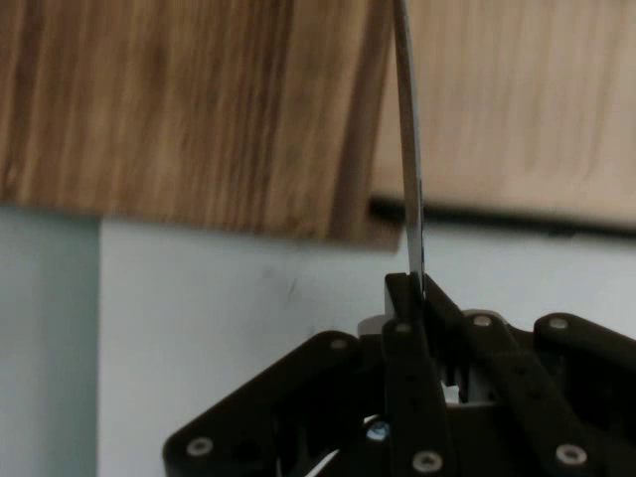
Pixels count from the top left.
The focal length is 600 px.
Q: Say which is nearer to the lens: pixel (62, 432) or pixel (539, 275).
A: pixel (539, 275)
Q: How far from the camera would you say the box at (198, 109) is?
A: It's roughly 45.1 cm from the lens.
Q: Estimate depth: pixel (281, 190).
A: Close to 43.2 cm.
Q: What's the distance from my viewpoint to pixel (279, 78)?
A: 43.2 cm from the camera.
